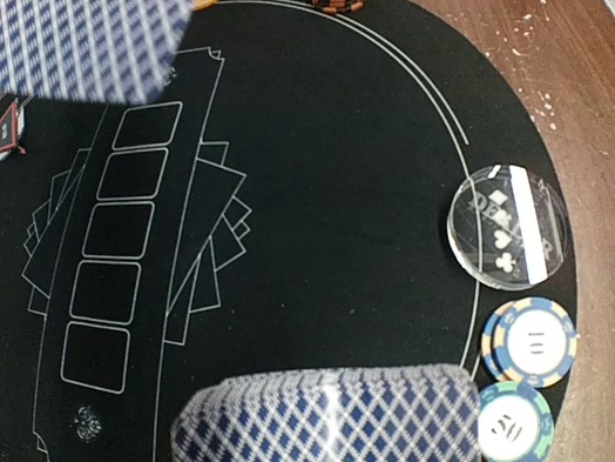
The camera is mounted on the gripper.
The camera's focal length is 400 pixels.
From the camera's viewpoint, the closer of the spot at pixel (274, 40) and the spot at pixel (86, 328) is the spot at pixel (86, 328).
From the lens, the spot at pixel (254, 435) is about 62 mm away.
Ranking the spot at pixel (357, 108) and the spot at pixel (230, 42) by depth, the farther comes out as the spot at pixel (230, 42).
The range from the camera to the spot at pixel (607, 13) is 222 mm.
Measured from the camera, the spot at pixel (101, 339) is 185 mm away.
